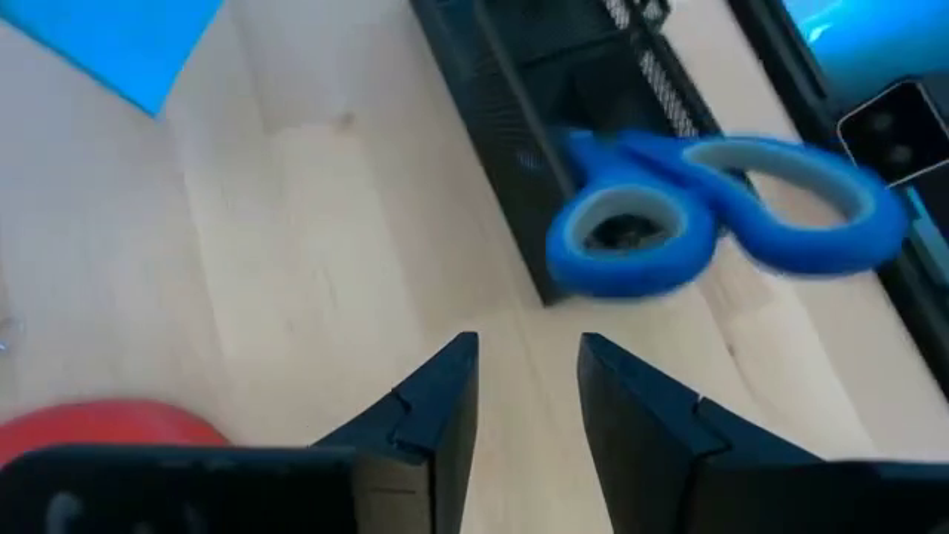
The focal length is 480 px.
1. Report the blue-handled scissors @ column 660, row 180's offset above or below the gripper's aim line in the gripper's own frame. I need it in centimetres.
3.6 cm up
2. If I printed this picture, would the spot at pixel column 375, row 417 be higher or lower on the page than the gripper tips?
lower
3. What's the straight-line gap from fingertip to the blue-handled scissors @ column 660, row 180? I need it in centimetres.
~5.6 cm
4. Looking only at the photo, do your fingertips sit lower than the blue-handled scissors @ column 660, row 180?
yes
